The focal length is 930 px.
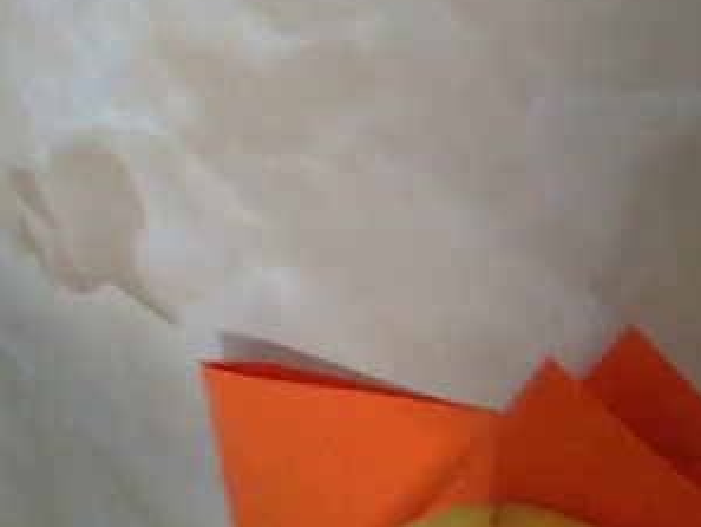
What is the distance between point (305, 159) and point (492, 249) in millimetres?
27

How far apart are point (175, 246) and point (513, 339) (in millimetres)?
59

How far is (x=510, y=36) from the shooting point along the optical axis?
82 millimetres

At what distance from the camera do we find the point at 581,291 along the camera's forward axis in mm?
86

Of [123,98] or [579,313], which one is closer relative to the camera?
[579,313]

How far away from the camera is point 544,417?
0.09 meters

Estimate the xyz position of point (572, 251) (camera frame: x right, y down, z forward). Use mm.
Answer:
(21, -1, 85)

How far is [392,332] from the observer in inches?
4.22

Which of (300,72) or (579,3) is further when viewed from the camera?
(300,72)

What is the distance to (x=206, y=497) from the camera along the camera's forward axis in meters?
0.15

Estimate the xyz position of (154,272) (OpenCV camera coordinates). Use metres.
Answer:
(-0.028, 0.001, 0.141)

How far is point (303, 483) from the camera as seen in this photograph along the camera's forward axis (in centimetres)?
12.5

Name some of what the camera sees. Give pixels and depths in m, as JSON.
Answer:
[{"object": "paper plane", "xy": [348, 464], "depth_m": 0.117}]

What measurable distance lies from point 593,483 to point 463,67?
4.1 cm

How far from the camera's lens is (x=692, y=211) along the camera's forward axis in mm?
74

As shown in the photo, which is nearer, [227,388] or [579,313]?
[579,313]

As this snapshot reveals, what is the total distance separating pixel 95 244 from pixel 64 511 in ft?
0.24

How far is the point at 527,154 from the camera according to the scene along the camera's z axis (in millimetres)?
85
